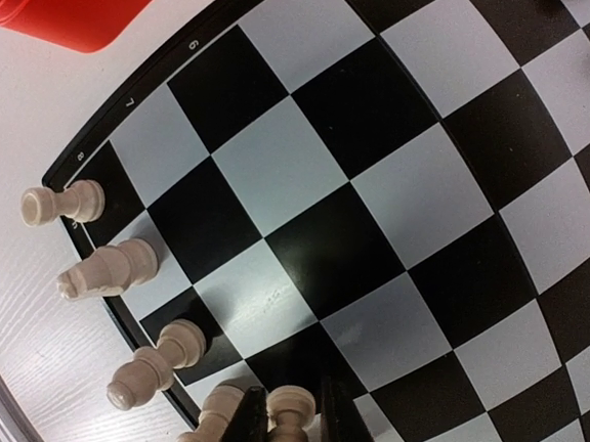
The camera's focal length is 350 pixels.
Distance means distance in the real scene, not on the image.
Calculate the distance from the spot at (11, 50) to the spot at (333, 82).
Around 19.8 cm.
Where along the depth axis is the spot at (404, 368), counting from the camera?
Around 10.4 cm.
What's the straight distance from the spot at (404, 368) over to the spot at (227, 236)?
Around 7.2 cm.
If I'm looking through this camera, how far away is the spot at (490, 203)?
Around 9.2 cm.
